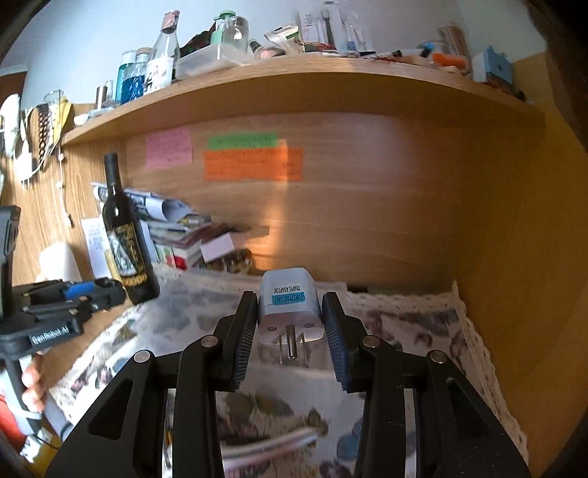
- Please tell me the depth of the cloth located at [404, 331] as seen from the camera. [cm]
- 30.5 cm from the camera.
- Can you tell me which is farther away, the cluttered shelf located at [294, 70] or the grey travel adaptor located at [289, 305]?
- The cluttered shelf is further away.
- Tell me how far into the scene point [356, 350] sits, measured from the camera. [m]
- 0.074 m from the camera.
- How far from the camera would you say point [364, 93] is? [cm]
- 20.6 cm, roughly.
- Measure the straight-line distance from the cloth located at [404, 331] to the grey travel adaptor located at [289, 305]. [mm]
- approx 291 mm
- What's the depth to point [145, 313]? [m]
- The depth is 0.332 m.
